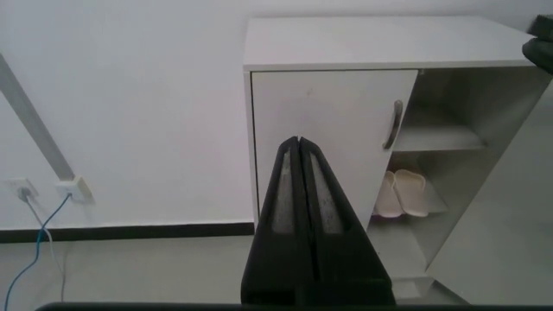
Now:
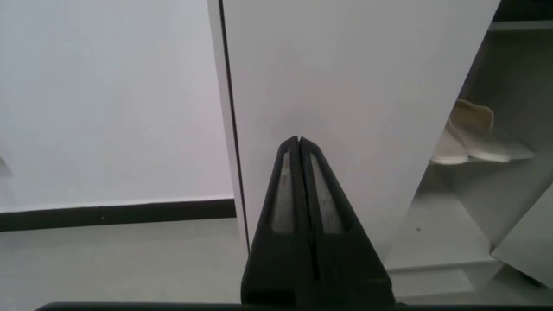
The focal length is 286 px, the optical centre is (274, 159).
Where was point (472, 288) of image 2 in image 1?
[419, 294]
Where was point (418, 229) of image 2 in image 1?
[379, 252]
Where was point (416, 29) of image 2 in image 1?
[353, 170]
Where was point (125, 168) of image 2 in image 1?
[174, 201]
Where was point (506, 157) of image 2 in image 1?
[426, 213]
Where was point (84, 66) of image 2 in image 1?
[156, 140]
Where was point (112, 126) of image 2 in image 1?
[169, 175]
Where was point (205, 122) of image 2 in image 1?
[233, 173]
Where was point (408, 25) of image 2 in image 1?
[349, 168]
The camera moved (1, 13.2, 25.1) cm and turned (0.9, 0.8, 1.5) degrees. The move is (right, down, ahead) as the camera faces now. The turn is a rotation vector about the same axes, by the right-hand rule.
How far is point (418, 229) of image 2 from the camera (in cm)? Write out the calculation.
Match in image 1: (379, 252)
Lens distortion: small
With the camera's turn undone = (379, 252) rotated by (-0.9, -0.8, -1.5) degrees = (377, 254)
Shift in x = 377 - 418 = -41 px
Pixels from centre = 377 - 274 = 103 px
Depth = (focal length * move right - pixels from centre * move ahead) / shift = (286 * 1 - 103 * 25.1) / (-41) = (286 - 2585.3) / (-41) = -2299.3 / (-41) = 56.1 cm
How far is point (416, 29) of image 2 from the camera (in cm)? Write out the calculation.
Match in image 1: (353, 170)
Lens distortion: small
With the camera's turn undone = (353, 170) rotated by (-0.9, -0.8, -1.5) degrees = (349, 172)
Shift in y = 172 - 29 = 143 px
Pixels from centre = 172 - 159 = 13 px
Depth = (focal length * move down - pixels from centre * move ahead) / shift = (286 * 13.2 - 13 * 25.1) / 143 = (3775.2 - 326.3) / 143 = 3448.9 / 143 = 24.1 cm
